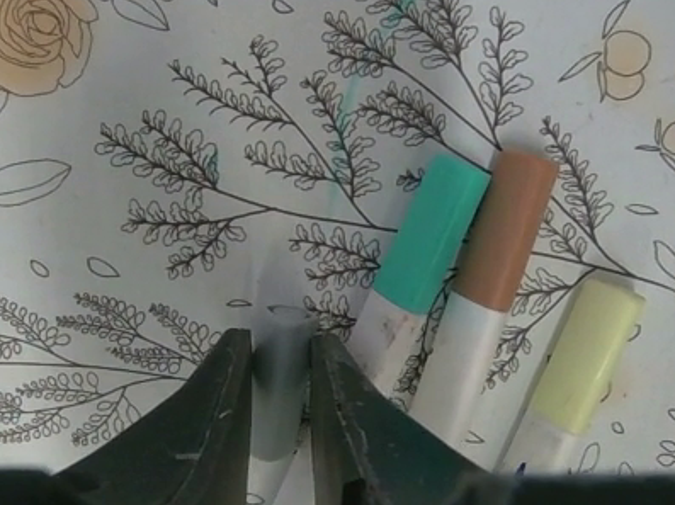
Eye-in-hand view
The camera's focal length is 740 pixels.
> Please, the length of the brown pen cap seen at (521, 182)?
Roughly 3.1 cm
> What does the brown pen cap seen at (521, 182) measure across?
Roughly 1.2 cm
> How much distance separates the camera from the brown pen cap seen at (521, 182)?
Roughly 14.1 cm
